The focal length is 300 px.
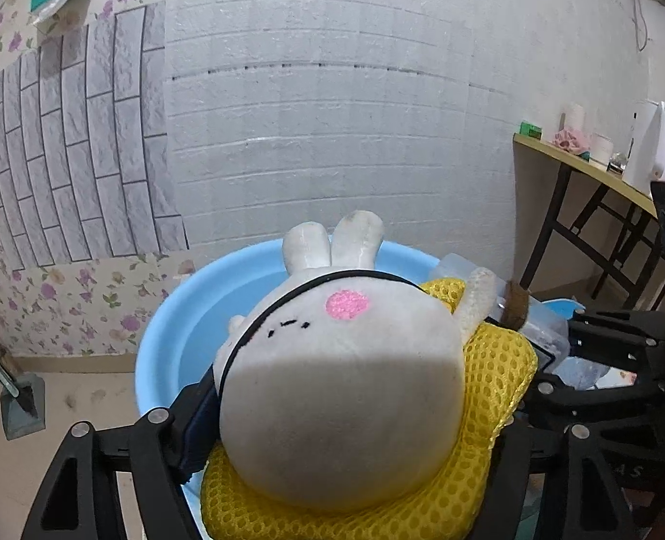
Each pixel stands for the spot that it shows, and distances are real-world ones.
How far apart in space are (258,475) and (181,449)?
2.2 centimetres

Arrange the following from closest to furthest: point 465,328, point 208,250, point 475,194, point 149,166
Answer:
point 465,328 < point 149,166 < point 208,250 < point 475,194

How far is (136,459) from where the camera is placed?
0.049 meters

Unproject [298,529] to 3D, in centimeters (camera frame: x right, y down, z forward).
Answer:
(-0.8, 6.4, 5.2)

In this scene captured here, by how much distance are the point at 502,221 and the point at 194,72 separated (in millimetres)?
940

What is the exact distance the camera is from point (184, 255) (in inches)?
26.04

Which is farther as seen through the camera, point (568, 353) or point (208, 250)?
point (208, 250)

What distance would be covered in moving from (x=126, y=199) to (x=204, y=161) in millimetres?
209

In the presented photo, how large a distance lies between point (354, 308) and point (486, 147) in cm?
81.2

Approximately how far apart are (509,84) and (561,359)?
2.641ft

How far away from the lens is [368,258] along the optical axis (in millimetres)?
114

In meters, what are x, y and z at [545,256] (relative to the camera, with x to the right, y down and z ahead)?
(0.889, -0.062, 1.004)

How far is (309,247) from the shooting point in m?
0.120

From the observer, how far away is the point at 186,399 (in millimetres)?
79

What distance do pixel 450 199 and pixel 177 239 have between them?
708 mm

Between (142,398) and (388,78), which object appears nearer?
(142,398)

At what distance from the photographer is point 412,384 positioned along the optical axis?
63mm

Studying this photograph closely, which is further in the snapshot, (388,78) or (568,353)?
(388,78)

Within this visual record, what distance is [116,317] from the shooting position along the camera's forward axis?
70.0cm

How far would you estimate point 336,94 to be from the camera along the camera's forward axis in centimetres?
54.1

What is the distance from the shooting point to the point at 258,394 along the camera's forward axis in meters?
0.065

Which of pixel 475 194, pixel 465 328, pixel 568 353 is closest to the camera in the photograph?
pixel 465 328

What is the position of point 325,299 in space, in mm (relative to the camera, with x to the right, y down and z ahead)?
(-2, 8, 77)
